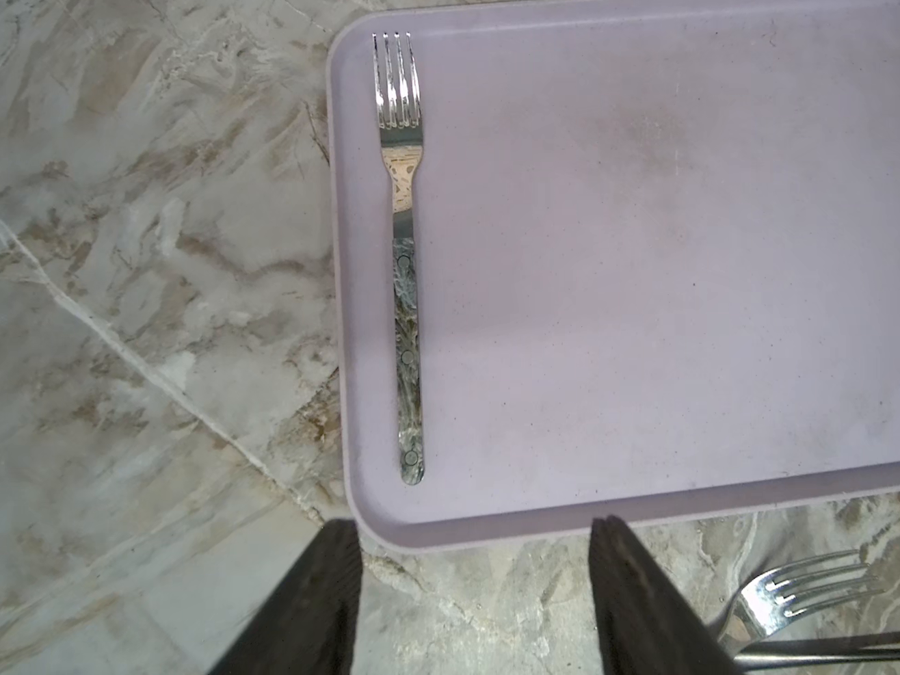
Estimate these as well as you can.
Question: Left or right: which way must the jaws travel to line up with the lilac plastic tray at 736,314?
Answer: Right, I think.

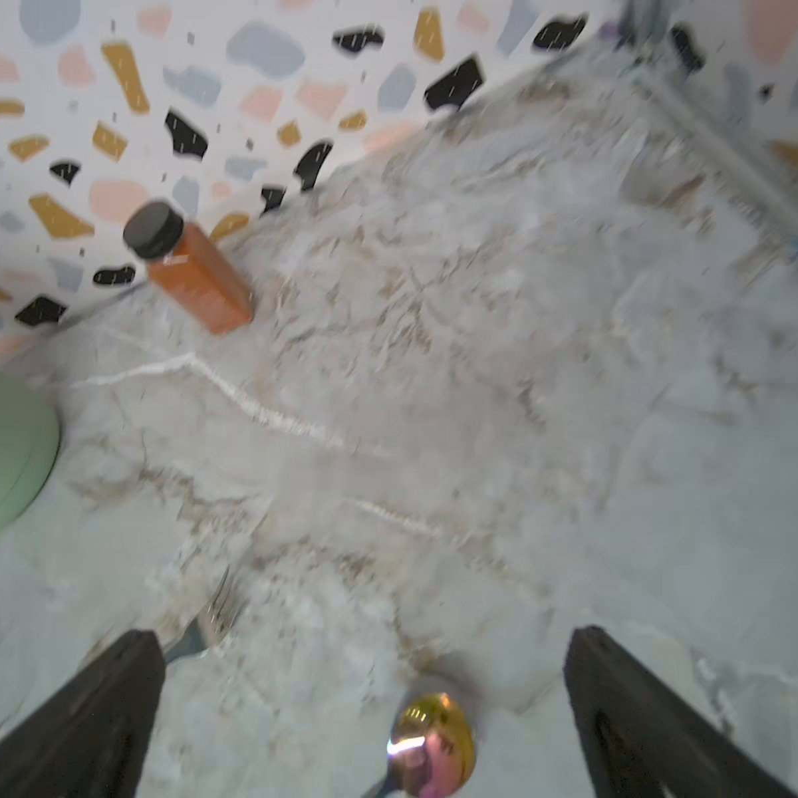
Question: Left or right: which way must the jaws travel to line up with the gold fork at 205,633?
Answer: Left, I think.

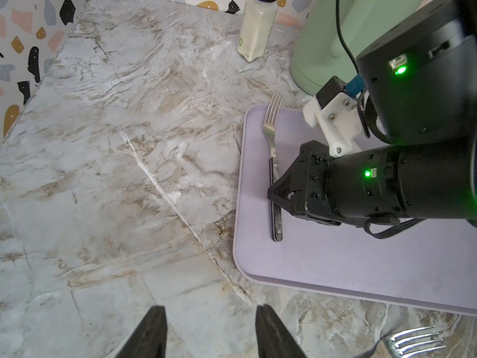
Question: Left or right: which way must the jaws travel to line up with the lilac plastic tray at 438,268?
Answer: Right, I think.

